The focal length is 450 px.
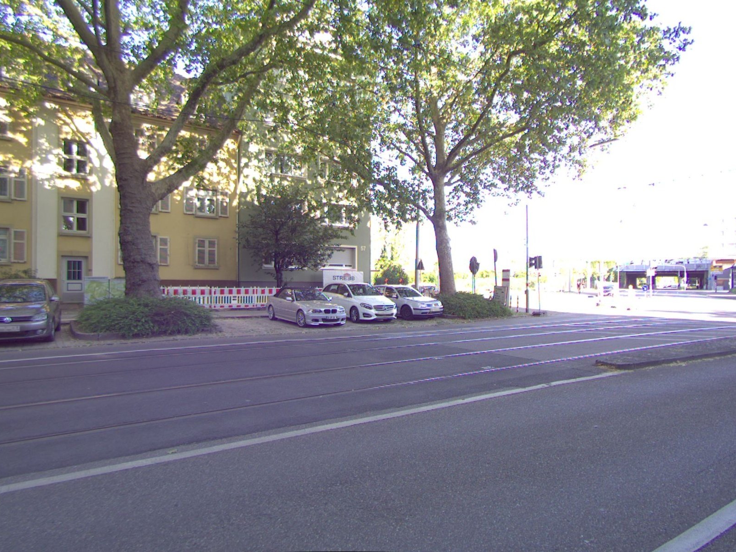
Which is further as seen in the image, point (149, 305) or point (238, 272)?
point (238, 272)

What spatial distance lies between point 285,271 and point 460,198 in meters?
11.8

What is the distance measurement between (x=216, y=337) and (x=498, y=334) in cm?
752

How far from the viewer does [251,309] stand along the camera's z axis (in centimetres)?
2056

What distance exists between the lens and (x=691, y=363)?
27.6ft

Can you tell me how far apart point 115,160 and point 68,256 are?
12039 mm

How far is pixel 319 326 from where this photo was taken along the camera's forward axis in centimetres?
1565

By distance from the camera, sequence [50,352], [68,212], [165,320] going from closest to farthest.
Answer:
[50,352], [165,320], [68,212]

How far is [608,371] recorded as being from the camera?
7.41m

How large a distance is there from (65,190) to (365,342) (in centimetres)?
2032

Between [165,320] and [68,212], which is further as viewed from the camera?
[68,212]

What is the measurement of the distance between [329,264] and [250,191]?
7343 mm

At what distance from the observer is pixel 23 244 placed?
2145 cm

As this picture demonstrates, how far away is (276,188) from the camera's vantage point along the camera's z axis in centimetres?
2710

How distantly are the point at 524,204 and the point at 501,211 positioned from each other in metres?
2.43

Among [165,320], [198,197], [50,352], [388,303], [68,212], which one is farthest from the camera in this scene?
[198,197]

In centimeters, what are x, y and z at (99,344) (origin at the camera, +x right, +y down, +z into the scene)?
(-626, 153, 1024)

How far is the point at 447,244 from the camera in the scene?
23.0 metres

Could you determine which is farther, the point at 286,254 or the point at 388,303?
the point at 286,254

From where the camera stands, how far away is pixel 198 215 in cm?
2649

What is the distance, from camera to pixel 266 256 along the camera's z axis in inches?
961

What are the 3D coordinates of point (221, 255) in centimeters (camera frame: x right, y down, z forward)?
(-897, -124, 2732)

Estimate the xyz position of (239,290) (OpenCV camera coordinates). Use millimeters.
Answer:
(-6174, 642, 21508)
